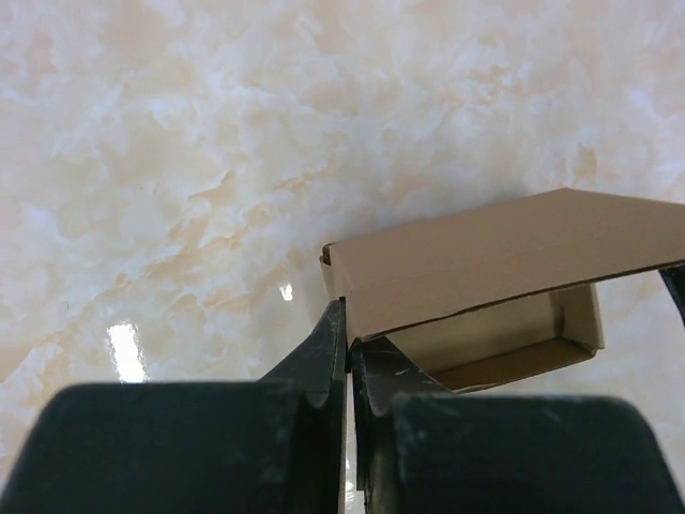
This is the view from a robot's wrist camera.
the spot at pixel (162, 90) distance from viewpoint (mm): 230
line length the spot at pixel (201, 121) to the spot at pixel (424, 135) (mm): 125
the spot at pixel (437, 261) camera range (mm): 148
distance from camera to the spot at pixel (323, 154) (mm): 235
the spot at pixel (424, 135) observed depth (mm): 240
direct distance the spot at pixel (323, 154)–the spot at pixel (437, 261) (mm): 114
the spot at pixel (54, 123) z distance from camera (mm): 224
